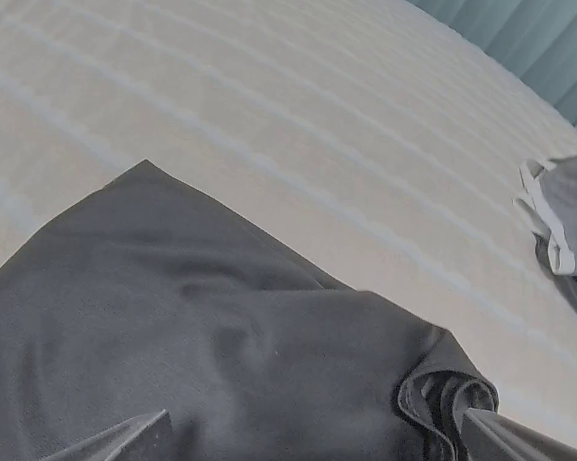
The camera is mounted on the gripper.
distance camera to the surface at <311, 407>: 15.3 cm
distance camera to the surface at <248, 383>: 15.2 cm
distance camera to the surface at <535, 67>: 109.1 cm
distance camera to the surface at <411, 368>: 17.8 cm
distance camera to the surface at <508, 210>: 36.0 cm
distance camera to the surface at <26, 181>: 19.6 cm
